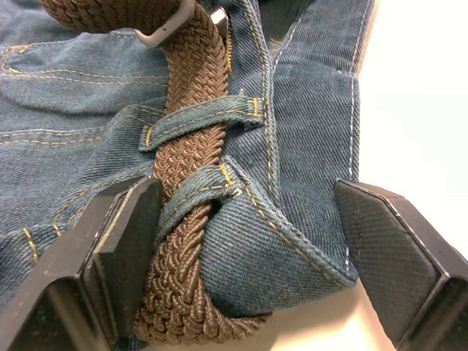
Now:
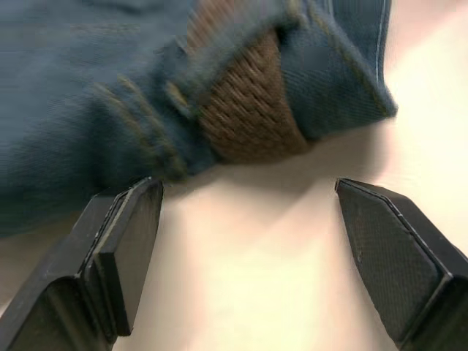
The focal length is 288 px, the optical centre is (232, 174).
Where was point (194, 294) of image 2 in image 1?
out of view
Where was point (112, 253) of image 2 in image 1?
on the gripper
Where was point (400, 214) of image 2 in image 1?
on the gripper
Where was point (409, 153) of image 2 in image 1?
hidden
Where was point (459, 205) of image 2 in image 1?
out of view
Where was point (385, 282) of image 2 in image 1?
on the gripper
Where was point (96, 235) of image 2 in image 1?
on the gripper
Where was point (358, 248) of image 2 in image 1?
on the gripper
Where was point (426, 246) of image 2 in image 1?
on the gripper
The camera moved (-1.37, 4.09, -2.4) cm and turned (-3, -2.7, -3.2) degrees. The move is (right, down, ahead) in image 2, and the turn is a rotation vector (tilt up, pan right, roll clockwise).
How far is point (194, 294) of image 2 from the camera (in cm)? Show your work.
In image 1: out of view, so can't triangulate
Depth ≈ 9.6 cm
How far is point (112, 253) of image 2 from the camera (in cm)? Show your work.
In image 1: it moves with the camera, so can't triangulate
Depth ≈ 5.9 cm
